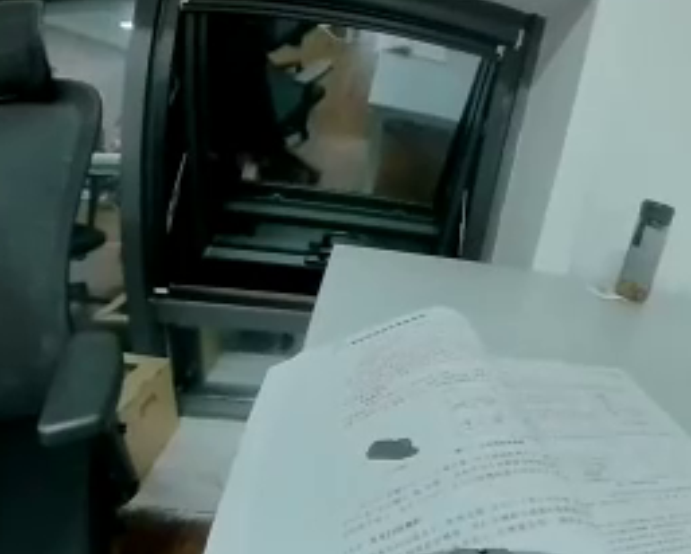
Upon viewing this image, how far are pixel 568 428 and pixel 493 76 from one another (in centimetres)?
100.6

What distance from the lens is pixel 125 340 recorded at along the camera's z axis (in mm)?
1237

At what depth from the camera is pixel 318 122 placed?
5.395 ft

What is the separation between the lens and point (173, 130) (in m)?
1.145

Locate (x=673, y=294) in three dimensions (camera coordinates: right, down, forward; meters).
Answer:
(0.759, 0.011, 0.756)

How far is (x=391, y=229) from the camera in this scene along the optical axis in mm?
1618

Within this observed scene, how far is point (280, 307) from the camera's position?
3.770 ft

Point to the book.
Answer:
(501, 445)

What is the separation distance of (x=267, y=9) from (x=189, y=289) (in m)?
0.737

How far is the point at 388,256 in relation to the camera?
28.91 inches

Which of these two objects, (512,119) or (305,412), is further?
(512,119)

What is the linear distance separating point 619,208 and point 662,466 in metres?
0.730

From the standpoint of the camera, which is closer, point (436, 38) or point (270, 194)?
point (436, 38)

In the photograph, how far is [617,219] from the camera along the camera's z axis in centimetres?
75.8

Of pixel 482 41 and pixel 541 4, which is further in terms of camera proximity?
pixel 482 41

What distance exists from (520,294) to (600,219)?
1.167ft

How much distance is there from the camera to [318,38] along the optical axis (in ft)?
5.074

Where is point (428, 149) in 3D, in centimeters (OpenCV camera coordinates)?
(31.6, -52.3, 163.6)
